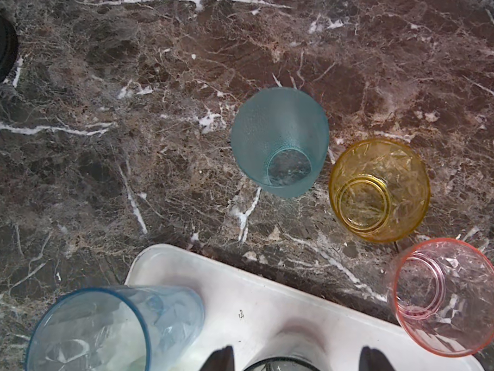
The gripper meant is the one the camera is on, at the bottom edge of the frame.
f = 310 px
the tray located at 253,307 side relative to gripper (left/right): left
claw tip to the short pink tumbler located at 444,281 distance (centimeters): 28.7
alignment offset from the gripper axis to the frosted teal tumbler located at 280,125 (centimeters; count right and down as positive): (-1.2, -1.6)
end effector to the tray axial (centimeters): 18.2
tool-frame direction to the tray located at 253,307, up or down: down
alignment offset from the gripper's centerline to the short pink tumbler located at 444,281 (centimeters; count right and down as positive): (15.8, 14.3)
